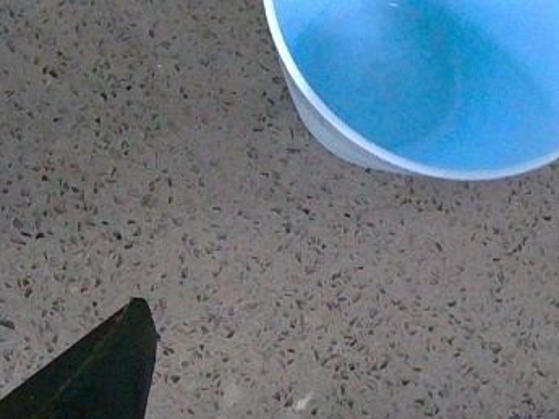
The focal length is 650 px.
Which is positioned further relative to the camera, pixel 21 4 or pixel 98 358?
pixel 21 4

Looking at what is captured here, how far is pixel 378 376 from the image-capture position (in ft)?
0.637

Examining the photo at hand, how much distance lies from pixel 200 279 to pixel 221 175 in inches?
1.23

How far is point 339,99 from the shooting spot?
198mm

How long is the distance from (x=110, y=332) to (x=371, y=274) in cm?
11.6

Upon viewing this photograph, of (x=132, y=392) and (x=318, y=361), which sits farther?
(x=318, y=361)

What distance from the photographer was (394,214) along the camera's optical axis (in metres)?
0.199

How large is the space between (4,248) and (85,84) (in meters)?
0.052

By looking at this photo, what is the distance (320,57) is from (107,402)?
137 mm

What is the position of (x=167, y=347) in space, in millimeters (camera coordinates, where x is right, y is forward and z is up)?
(-32, 192, -40)

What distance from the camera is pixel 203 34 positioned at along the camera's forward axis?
199 millimetres

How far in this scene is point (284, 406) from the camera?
0.631 feet

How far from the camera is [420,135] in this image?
0.197m

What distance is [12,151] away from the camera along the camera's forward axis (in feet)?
0.637

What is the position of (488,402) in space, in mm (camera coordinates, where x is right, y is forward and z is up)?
(64, 195, -59)

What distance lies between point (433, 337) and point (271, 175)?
0.230 ft

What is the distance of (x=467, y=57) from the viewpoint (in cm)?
19.1

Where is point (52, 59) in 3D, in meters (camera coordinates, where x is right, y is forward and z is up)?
(-0.066, 0.197, 0.045)

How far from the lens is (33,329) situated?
0.626 ft

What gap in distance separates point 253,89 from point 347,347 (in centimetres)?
8.3
